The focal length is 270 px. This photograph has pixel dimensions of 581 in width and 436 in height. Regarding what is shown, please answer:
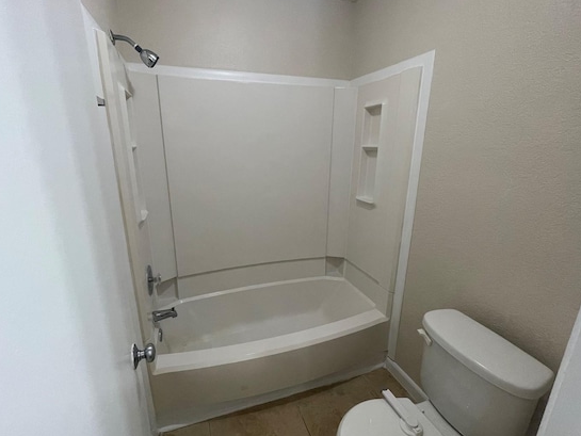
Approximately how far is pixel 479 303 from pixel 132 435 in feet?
4.59

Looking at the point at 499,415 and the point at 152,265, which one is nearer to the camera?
the point at 499,415

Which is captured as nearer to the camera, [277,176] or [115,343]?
[115,343]

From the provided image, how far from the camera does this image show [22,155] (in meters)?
0.31

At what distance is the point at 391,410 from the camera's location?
1134 mm

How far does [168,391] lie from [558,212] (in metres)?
1.83

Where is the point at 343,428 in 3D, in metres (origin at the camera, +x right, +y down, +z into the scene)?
(0.21, 0.83, 1.06)

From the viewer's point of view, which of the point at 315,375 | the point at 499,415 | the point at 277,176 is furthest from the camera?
the point at 277,176

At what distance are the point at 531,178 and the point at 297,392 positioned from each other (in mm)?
1618

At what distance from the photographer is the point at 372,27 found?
70.4 inches

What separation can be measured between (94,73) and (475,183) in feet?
5.08

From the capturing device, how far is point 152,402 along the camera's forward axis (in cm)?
132

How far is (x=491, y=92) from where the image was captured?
1.14 metres

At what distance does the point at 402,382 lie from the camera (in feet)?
5.69

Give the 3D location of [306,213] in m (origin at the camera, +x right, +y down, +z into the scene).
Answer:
(0.12, -0.03, 2.16)

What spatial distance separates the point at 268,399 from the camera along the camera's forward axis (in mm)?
1589

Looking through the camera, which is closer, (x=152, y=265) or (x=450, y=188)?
(x=450, y=188)

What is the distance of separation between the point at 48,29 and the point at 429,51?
1.58 metres

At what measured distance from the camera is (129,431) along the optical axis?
2.15 ft

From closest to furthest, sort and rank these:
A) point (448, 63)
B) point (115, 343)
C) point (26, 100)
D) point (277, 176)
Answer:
point (26, 100), point (115, 343), point (448, 63), point (277, 176)

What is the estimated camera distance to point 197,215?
1.89m

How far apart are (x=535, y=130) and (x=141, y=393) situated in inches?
65.1

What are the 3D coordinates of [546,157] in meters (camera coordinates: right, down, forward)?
(0.90, -0.22, 0.99)
